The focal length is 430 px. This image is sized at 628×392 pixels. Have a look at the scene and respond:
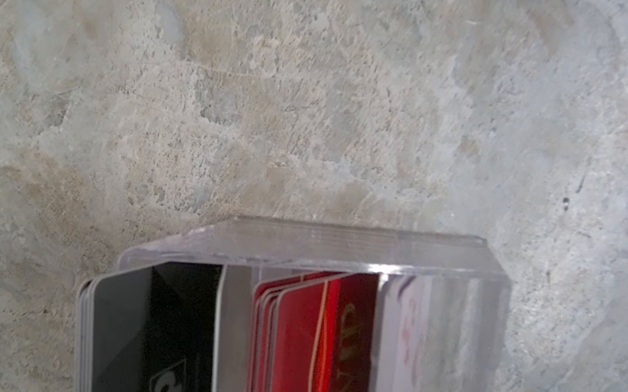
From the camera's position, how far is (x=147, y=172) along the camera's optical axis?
0.516 feet

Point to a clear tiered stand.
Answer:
(445, 385)

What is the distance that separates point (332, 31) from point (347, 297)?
90 mm

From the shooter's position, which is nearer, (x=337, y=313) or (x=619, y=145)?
(x=337, y=313)

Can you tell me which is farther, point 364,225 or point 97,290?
point 364,225

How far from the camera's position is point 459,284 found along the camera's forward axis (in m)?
0.172

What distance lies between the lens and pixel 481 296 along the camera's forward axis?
0.175 metres

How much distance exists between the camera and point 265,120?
161mm

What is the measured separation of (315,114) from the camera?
163mm

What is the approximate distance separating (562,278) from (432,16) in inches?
3.89

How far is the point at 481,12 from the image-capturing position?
0.167 metres

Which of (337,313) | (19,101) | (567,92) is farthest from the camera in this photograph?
(567,92)

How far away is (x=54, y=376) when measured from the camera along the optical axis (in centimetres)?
15.9

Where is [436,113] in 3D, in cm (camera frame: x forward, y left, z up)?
(16.8, -4.1, 2.8)

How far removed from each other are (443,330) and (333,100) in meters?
0.088

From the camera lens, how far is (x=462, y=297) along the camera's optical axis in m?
0.173

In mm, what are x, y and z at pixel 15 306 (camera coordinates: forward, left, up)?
(155, 125, -44)
